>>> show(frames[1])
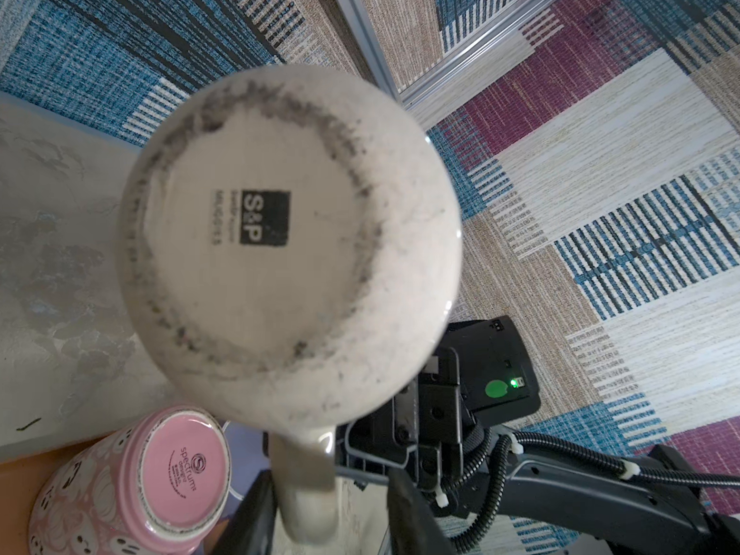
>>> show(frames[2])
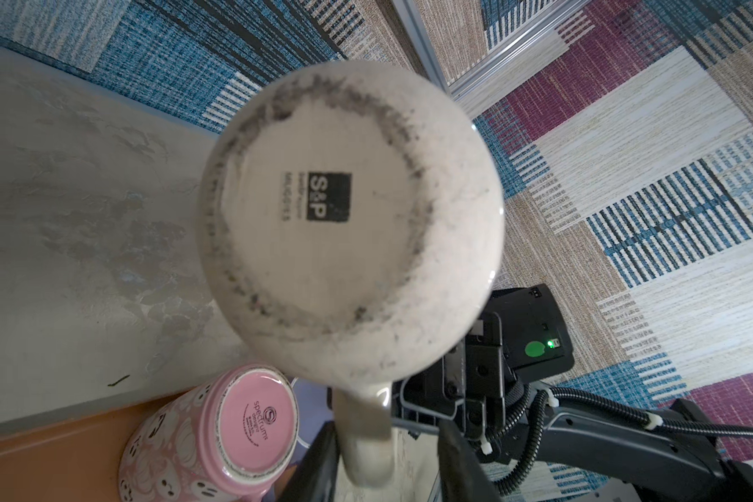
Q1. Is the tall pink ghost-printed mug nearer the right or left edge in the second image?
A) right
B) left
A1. B) left

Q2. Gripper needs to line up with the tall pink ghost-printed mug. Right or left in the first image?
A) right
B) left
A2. B) left

